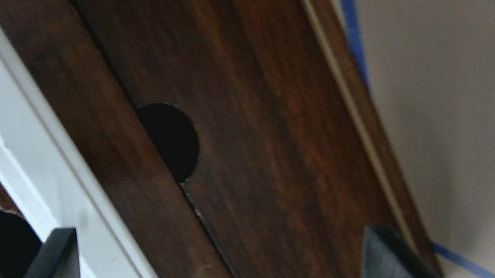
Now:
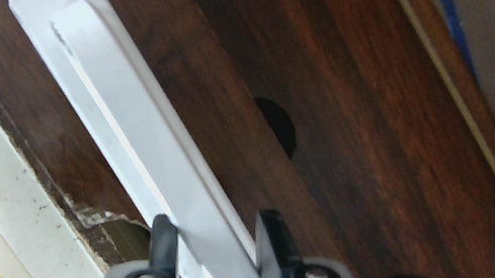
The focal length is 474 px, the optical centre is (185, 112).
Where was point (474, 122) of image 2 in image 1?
[365, 132]
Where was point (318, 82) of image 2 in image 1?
[224, 88]
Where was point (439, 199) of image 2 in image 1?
[333, 208]
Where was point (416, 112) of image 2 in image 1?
[316, 122]
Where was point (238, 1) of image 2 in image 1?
out of view
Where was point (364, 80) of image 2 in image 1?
[269, 87]
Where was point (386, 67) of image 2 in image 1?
[290, 75]
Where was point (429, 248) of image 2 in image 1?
[322, 256]
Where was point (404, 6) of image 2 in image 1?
[309, 14]
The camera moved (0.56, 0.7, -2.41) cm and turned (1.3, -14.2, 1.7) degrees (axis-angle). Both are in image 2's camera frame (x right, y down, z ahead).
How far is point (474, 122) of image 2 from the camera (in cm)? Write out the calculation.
Same point in image 1: (365, 132)
Lens distortion: small
Without the rotation = (365, 132) rotated by (-1.3, 14.2, -1.7) degrees = (518, 138)
Disparity in x = 518 - 474 = 44 px
Pixels from centre = 518 - 185 = 333 px
Depth = (focal length * move right - pixels from centre * move ahead) / disparity = (474 * 0.56 - 333 * (-2.41)) / 44 = (265.44 - (-802.53)) / 44 = 1067.97 / 44 = 24.3 cm
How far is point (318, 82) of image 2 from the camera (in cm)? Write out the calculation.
Same point in image 1: (224, 88)
Lens distortion: small
Without the rotation = (224, 88) rotated by (-1.3, 14.2, -1.7) degrees = (347, 95)
Disparity in x = 347 - 318 = 29 px
Pixels from centre = 347 - 185 = 162 px
Depth = (focal length * move right - pixels from centre * move ahead) / disparity = (474 * 0.56 - 162 * (-2.41)) / 29 = (265.44 - (-390.42)) / 29 = 655.86 / 29 = 22.6 cm
